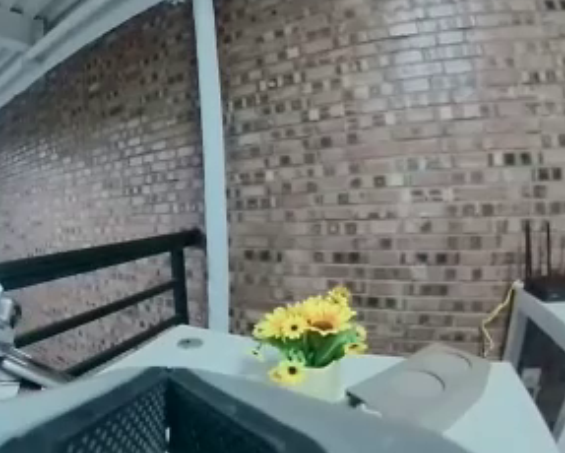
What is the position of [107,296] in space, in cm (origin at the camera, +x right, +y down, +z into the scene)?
(-111.7, 48.2, 169.3)

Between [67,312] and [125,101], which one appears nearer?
[125,101]

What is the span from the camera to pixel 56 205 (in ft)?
5.83

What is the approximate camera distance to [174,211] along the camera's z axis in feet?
4.91

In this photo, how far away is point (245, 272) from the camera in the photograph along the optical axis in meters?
1.41

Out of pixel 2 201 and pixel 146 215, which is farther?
pixel 2 201

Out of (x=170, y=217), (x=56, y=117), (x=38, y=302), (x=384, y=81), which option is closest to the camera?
(x=384, y=81)

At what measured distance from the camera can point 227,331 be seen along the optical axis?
1.32m

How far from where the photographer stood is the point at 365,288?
128.1 centimetres

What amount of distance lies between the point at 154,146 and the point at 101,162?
45.3 centimetres

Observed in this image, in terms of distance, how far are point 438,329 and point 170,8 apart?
6.715ft

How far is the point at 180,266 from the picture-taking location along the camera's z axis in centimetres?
130.4

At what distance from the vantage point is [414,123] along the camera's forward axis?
117.2 cm

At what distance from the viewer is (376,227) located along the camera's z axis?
1.25 metres

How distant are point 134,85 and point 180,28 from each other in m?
0.42

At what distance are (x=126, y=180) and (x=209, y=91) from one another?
0.76 m

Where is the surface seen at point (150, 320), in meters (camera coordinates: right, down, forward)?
(-0.757, 0.577, 1.619)

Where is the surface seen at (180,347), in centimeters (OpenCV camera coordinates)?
(-22.7, 29.2, 65.2)

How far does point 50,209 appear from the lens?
180.3cm

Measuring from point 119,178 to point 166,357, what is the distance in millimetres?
1348

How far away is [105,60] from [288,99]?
4.172ft

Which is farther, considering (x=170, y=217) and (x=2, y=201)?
(x=2, y=201)

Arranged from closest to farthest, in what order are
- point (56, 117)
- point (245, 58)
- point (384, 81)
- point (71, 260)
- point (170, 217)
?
point (71, 260)
point (384, 81)
point (245, 58)
point (170, 217)
point (56, 117)
